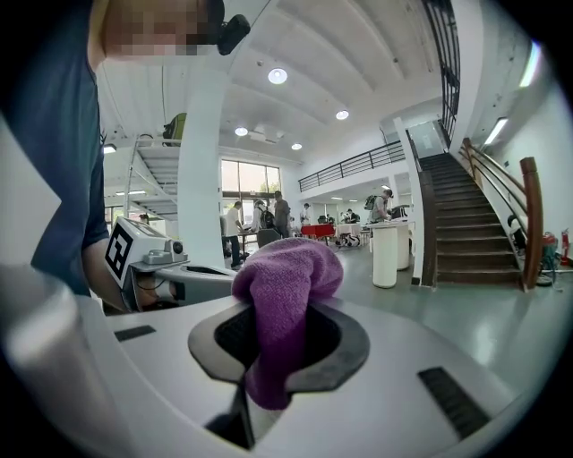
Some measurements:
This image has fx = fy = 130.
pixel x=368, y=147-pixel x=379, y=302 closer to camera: pixel x=379, y=302
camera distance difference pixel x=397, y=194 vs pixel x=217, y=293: 3.99 m
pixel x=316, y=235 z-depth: 4.02 m
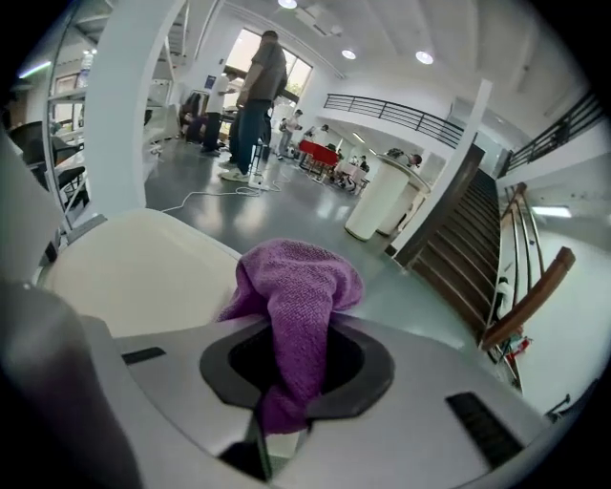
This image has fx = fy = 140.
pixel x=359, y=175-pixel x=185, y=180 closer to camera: pixel x=185, y=180
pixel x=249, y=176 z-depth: 1.73 m
